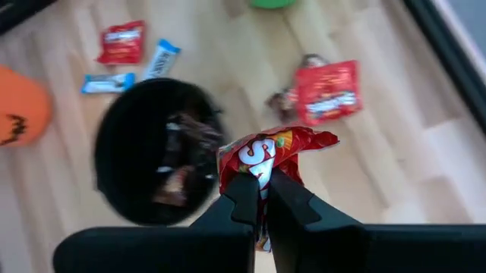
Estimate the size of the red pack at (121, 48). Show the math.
Real size: about 6.5 cm
Edges: (121, 25), (121, 64)
Apparent size = 64 - 25 = 39 px
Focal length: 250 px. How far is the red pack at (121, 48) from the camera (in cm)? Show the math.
Distance = focal length * real size / apparent size = 250 * 6.5 / 39 = 41.7 cm
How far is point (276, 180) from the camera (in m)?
0.086
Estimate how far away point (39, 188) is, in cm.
40.9
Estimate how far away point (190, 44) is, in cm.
37.3
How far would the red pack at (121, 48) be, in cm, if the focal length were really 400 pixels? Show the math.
Distance = focal length * real size / apparent size = 400 * 6.5 / 39 = 66.7 cm
